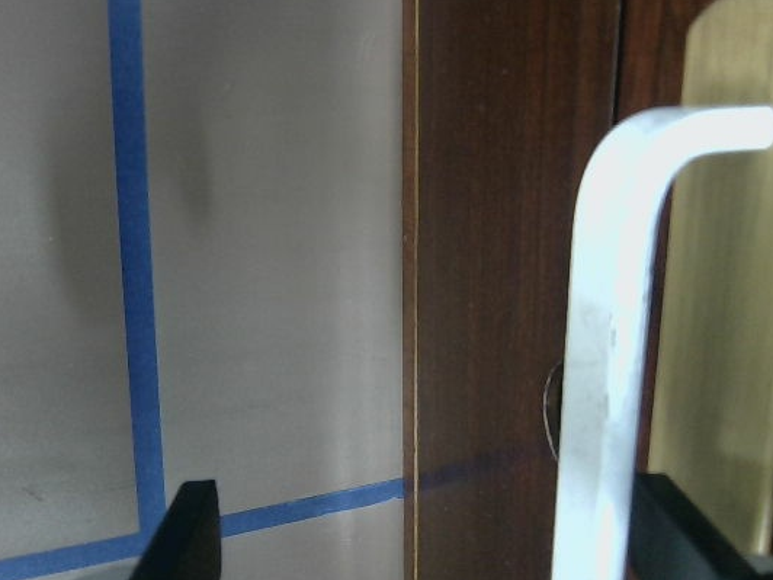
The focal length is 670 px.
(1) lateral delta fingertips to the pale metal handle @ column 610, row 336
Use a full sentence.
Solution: The sideways correction needed to align the end effector with the pale metal handle @ column 610, row 336 is 29mm right.
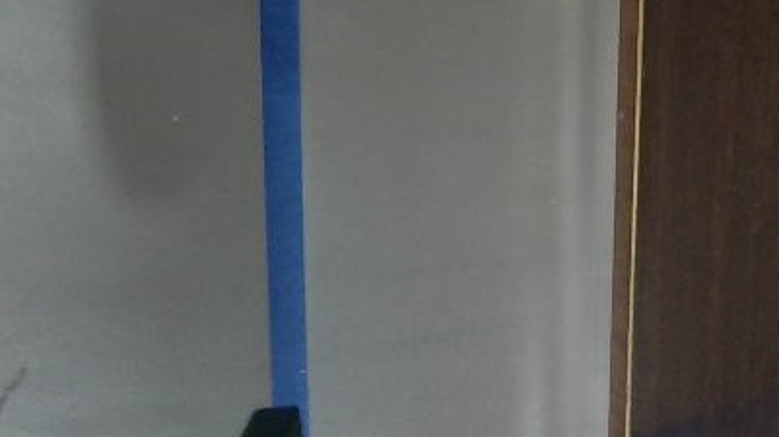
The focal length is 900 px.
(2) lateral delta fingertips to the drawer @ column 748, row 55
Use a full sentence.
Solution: The sideways correction needed to align the end effector with the drawer @ column 748, row 55 is 47mm right.
